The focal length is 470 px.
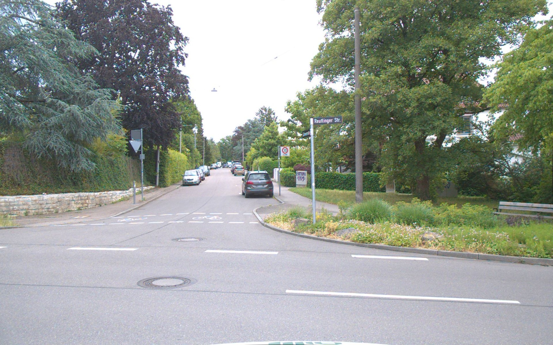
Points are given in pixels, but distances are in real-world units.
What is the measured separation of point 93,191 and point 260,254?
707 inches

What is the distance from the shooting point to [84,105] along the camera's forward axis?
23401 millimetres

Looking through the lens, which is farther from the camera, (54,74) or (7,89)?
(54,74)

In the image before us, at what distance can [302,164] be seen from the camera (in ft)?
155

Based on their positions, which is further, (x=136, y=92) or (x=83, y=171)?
(x=136, y=92)

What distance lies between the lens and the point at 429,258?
30.3 feet

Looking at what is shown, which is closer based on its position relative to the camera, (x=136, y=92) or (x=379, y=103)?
(x=379, y=103)

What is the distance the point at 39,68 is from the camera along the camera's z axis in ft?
67.2

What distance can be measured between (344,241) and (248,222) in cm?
556

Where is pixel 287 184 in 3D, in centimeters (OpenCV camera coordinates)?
(53, 123, 3960)

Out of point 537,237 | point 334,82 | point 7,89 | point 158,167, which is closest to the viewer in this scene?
point 537,237

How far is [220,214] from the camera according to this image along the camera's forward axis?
1881 cm

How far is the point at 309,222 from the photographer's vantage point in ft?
42.8

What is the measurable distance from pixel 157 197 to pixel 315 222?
21.5 m

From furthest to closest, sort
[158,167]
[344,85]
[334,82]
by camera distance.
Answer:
[158,167] → [334,82] → [344,85]

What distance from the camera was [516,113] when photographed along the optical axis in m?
14.1

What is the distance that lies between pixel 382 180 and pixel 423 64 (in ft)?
39.2

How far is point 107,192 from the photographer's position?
2718 cm

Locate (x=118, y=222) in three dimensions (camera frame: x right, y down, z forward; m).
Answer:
(-6.11, 1.88, 17.47)

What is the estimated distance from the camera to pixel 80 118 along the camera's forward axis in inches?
838

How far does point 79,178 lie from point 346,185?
68.2 feet

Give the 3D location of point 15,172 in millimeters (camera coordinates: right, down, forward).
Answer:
(-11965, 107, 20946)

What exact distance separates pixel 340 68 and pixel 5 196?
56.4ft
